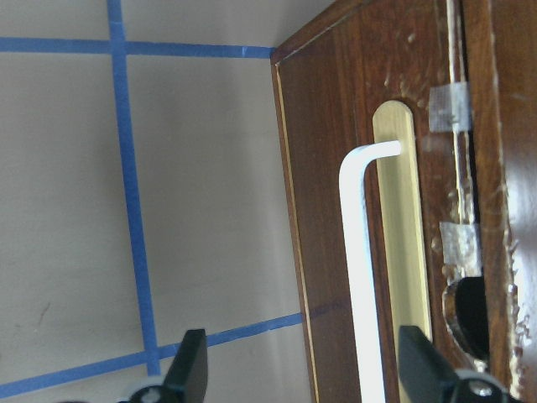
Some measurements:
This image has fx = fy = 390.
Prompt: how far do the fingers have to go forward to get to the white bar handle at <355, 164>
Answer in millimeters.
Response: About 41 mm.

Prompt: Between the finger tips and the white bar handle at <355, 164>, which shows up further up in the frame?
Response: The white bar handle at <355, 164>.

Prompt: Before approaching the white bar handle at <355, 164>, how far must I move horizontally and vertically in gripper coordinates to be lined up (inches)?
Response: Right 1.1 in; up 2.9 in.

